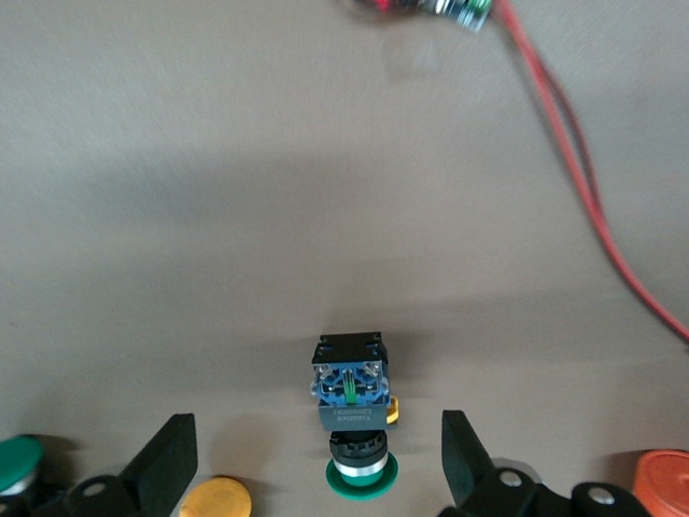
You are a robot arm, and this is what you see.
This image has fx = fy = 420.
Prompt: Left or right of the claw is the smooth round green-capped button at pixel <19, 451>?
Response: Left.

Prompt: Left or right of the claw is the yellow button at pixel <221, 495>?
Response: Left.

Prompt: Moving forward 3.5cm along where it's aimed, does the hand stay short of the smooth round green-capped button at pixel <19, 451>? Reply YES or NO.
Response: YES.

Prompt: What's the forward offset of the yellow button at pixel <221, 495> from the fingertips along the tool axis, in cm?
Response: Looks like 6.9cm.

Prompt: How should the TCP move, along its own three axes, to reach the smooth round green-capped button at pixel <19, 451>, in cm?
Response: Move the gripper 18.1cm to the left, 5.4cm down and 7.2cm forward.

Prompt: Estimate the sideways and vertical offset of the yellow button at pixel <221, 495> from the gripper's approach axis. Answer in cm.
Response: In the gripper's frame, pointing the fingers straight at the yellow button at pixel <221, 495> calls for a shift of 6.3cm to the left and 7.9cm down.

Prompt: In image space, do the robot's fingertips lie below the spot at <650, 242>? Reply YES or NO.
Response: YES.

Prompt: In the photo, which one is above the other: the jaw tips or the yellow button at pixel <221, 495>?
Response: The jaw tips appear above the yellow button at pixel <221, 495> in the photo.

